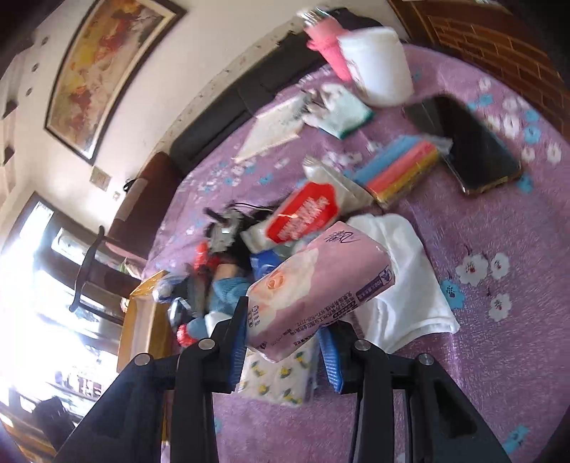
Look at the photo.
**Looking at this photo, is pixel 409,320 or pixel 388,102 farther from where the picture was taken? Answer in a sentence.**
Of pixel 409,320 and pixel 388,102, the more distant from the viewpoint is pixel 388,102.

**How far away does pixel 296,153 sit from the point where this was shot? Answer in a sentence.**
Relative to the camera, pixel 296,153 sits at a depth of 328 mm.

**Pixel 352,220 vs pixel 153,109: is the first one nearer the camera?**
yep

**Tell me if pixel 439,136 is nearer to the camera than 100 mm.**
nope

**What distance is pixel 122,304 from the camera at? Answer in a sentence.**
Pixel 122,304 sits 2351 mm from the camera.

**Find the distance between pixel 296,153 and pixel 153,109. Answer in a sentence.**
Taking depth into account, pixel 296,153 and pixel 153,109 are 1832 mm apart.

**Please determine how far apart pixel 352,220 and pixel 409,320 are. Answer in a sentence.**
Measured in 3D, the distance from pixel 352,220 to pixel 409,320 is 90 mm.

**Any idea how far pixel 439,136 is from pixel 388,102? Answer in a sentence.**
From pixel 439,136 to pixel 388,102 it is 108 mm.

